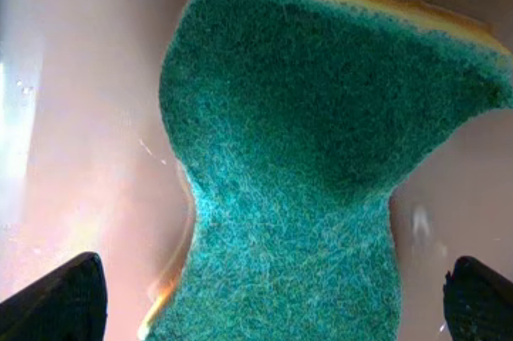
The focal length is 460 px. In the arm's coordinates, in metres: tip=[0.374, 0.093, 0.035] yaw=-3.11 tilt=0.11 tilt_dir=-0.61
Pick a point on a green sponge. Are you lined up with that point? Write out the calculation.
Green sponge: at (314, 157)
Where the gripper would land: (278, 234)
Error right in the image ≈ 0.008 m
Error up in the image ≈ 0.021 m
Image right, in the arm's axes = (cos(yaw), sin(yaw)) = (cos(-3.11), sin(-3.11)) = (-1.000, -0.032)
Image up, in the arm's axes = (-sin(yaw), cos(yaw)) = (0.032, -1.000)
Move = error right × image right + error up × image up = 0.008 × (-1.000, -0.032) + 0.021 × (0.032, -1.000) = (-0.007, -0.021) m
Target = tip + move = (0.374, 0.093) + (-0.007, -0.021) = (0.367, 0.072) m
Distance to move = √((-0.007)² + (-0.021)²) = 0.022 m
Lined up (within 0.02 m)? 0.022 ≥ 0.02, so no
